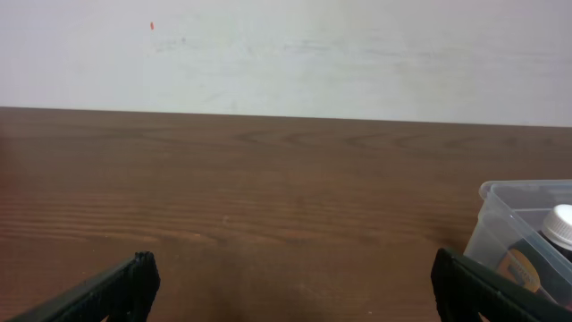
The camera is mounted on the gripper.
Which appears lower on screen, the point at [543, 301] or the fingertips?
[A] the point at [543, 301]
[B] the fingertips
[A]

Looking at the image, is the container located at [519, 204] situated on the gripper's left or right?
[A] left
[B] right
[B]

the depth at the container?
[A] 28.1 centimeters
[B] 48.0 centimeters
[A]

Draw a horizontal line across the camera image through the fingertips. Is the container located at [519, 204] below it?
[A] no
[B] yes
[A]

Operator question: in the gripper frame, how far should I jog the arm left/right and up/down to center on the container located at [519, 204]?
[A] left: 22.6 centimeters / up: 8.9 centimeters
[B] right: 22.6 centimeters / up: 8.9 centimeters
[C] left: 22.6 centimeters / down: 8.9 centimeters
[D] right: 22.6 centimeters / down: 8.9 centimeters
[D]

